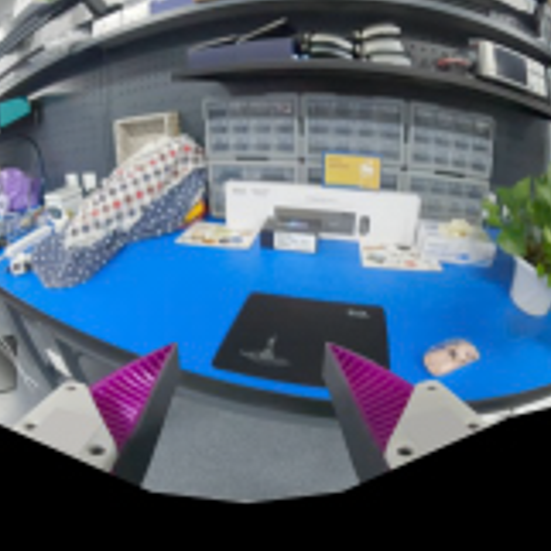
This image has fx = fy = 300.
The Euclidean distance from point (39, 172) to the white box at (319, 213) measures 160.9 cm.
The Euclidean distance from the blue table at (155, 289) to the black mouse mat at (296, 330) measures 30.7 cm.
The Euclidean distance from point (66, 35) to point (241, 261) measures 110.4 cm.
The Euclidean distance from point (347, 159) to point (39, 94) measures 162.0 cm.
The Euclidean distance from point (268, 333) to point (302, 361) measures 8.0 cm.
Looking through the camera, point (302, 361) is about 43.7 cm away.
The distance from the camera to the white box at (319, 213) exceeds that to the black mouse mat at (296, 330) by 28.4 cm.
